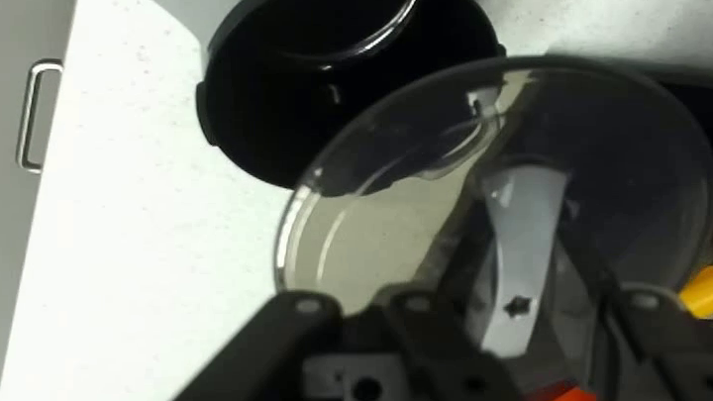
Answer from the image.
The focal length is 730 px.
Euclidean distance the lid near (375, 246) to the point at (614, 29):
26.8 cm
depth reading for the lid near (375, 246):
17.9 cm
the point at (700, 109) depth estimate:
42.6 cm
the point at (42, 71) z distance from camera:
45.8 cm
